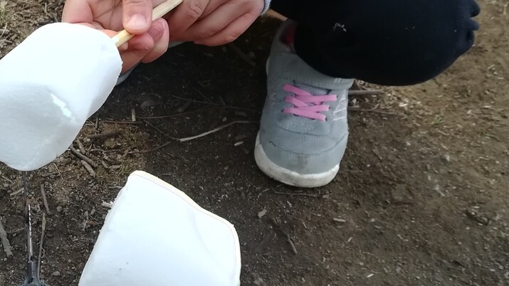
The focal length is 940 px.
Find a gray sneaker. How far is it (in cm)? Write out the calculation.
Position in the image: (300, 119)
Opposite edges: (292, 23), (307, 185)
Span in pixels = sqrt((307 - 292)^2 + (185 - 23)^2) = 163 px
Physical span ≈ 12.2 cm
Depth = focal length * physical span / span in pixels = 940 * 12.2 / 163 = 70.4 cm
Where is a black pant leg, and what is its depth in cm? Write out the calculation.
Position in the image: (386, 20)
Opposite edges: (295, 39), (479, 6)
Span in pixels = sqrt((479 - 295)^2 + (39 - 6)^2) = 187 px
Physical span ≈ 12.8 cm
Depth = focal length * physical span / span in pixels = 940 * 12.8 / 187 = 64.3 cm
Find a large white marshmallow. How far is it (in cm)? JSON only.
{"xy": [164, 265], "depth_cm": 40.4}
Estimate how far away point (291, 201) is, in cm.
70.4
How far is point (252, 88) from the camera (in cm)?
77.5
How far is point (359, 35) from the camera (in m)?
0.646
